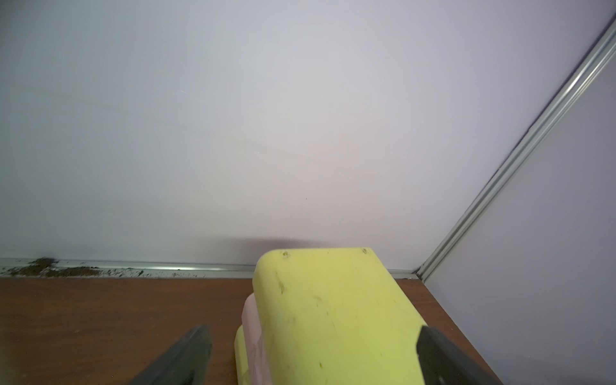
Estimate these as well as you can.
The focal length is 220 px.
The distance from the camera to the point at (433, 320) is 62.3 centimetres.
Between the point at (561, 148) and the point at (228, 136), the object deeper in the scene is the point at (561, 148).
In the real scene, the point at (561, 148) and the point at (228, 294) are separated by 83.5 centimetres, point to point.
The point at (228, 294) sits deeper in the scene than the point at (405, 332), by 22.2 centimetres.
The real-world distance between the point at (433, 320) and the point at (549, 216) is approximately 37.4 centimetres.
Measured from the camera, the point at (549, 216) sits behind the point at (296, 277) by 27.2 centimetres.
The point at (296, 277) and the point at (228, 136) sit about 25.6 centimetres from each other.
